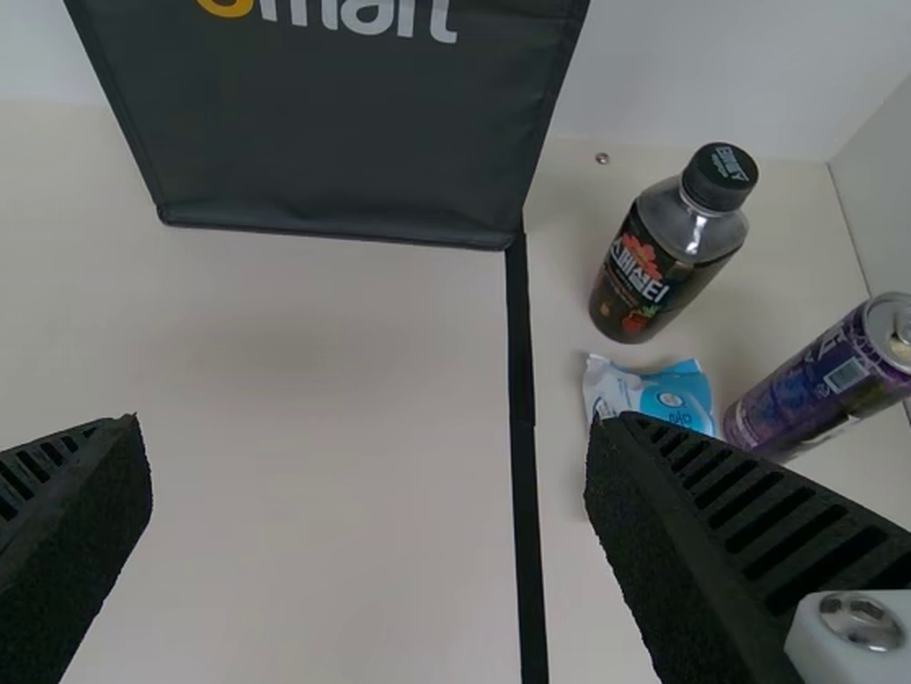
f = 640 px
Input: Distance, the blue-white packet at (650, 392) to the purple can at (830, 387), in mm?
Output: 104 mm.
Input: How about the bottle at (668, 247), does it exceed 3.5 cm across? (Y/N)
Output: Y.
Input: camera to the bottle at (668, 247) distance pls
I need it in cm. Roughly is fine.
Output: 41 cm.
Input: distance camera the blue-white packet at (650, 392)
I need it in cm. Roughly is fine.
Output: 43 cm.
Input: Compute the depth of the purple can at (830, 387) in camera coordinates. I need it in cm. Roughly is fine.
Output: 38 cm.
